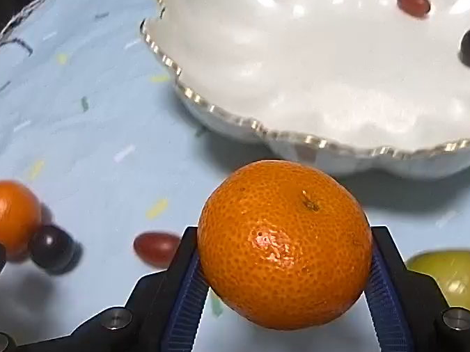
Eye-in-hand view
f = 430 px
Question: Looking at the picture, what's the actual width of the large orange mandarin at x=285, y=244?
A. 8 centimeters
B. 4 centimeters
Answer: B

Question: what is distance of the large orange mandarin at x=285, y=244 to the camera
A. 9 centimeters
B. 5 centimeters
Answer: A

